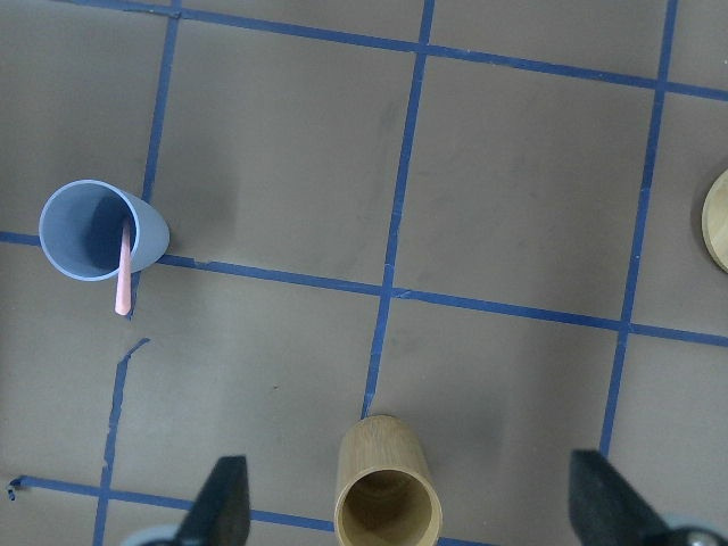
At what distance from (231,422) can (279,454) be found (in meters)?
0.06

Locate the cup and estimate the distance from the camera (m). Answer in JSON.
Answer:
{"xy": [100, 233], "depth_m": 0.489}

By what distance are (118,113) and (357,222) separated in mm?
255

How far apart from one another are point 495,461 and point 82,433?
0.41 m

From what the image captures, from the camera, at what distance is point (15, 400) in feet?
1.71

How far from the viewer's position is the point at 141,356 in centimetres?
51.9

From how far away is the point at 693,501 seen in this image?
1.711 feet

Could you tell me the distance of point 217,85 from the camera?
1.676 feet

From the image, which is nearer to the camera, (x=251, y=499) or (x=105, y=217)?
(x=105, y=217)

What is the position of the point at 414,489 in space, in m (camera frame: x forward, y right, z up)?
(0.481, 0.044, -0.197)

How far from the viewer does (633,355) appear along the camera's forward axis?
0.52m

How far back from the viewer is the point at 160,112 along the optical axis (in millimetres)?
512

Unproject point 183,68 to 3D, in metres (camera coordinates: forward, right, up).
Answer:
(0.511, -0.176, 0.197)

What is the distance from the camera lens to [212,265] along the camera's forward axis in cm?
51.6

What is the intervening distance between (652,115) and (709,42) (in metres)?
0.09

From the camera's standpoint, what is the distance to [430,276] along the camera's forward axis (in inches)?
20.31
